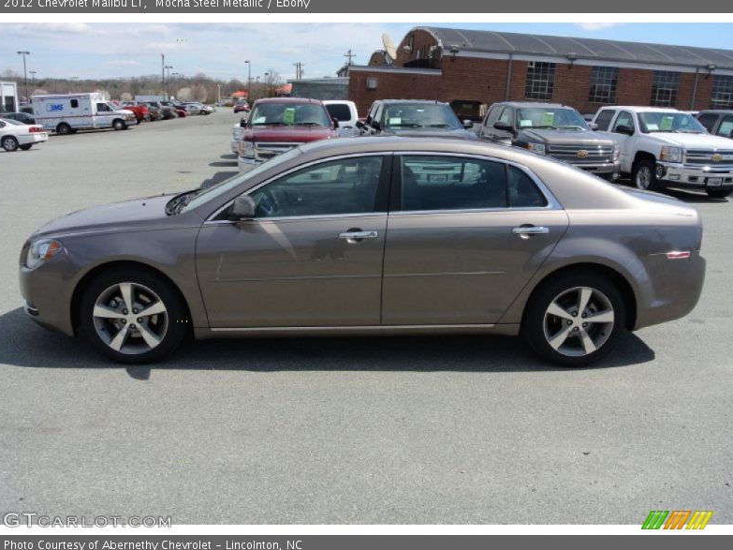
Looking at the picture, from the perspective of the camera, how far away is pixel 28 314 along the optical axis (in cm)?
476

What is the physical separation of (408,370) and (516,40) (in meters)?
40.4

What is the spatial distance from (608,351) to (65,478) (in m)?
3.62

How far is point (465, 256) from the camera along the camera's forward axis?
4576 millimetres

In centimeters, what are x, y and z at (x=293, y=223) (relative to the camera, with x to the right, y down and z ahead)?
(-50, -36, 455)

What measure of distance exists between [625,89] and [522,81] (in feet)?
22.3

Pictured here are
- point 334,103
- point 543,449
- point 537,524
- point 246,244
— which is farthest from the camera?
point 334,103

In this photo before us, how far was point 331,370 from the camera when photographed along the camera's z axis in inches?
185

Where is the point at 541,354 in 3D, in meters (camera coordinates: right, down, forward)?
(1.27, 0.58, 4.79)

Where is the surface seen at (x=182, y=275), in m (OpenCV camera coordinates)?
(-1.27, 0.00, 4.52)

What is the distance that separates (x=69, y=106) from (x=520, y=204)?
46.4m

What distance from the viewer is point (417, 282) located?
181 inches

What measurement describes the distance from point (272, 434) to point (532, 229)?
2245mm

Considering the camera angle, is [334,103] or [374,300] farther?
[334,103]

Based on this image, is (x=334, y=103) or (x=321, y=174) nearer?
(x=321, y=174)

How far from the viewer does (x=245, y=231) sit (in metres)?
4.53

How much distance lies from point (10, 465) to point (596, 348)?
3796mm

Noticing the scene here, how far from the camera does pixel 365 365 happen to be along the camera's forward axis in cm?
480

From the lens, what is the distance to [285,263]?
4.52m

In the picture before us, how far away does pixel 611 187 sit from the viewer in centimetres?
489

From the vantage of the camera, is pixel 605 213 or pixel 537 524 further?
pixel 605 213

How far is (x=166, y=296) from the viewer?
457cm

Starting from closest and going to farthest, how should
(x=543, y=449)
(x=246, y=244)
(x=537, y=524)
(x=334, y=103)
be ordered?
(x=537, y=524)
(x=543, y=449)
(x=246, y=244)
(x=334, y=103)
